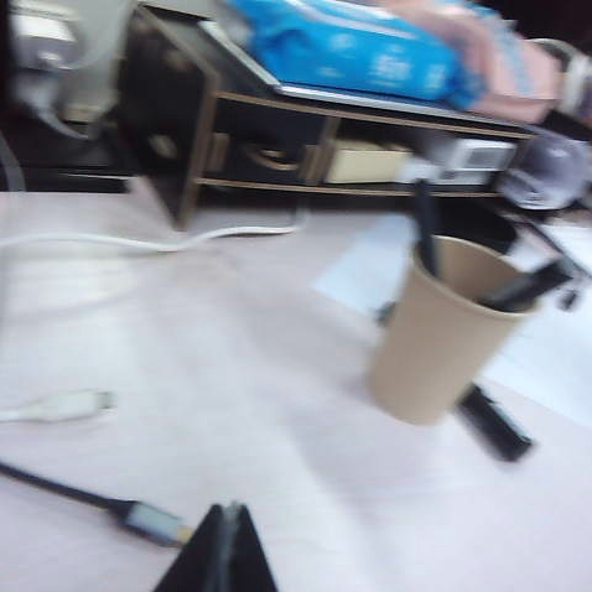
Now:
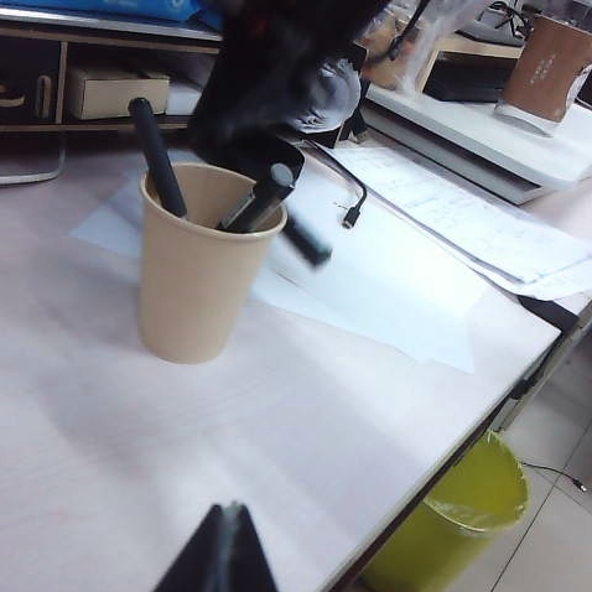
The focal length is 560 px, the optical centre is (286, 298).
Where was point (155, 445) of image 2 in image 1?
[386, 497]
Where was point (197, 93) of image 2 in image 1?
[426, 165]
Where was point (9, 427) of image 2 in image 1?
[266, 452]
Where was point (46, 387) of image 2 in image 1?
[294, 421]
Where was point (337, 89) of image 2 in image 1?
[566, 170]
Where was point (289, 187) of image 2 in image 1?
[567, 276]
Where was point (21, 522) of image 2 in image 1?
[279, 541]
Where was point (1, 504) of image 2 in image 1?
[263, 521]
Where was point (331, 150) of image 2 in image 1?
[541, 226]
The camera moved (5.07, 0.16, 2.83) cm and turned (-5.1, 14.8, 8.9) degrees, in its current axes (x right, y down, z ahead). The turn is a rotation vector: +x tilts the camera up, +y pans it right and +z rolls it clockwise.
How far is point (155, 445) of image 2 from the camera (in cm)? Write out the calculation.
Same point in image 1: (386, 497)
Lens distortion: small
With the camera's turn undone = (386, 497) rotated by (5.1, -14.8, -8.9) degrees = (264, 433)
Parallax in x = 264 − 155 = 109 px
Pixels from centre = 264 − 286 = -22 px
Depth = (focal length × move right − pixels from centre × move ahead) / parallax = (560 × 5.07 − (-22) × 2.83) / 109 = (2839.2 − (-62.26)) / 109 = 2901.46 / 109 = 26.6 cm
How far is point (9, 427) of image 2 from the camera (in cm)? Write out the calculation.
Same point in image 1: (266, 452)
Lens distortion: small
With the camera's turn undone = (266, 452) rotated by (5.1, -14.8, -8.9) degrees = (140, 417)
Parallax in x = 140 − 9 = 131 px
Pixels from centre = 140 − 286 = -146 px
Depth = (focal length × move right − pixels from centre × move ahead) / parallax = (560 × 5.07 − (-146) × 2.83) / 131 = (2839.2 − (-413.18)) / 131 = 3252.38 / 131 = 24.8 cm
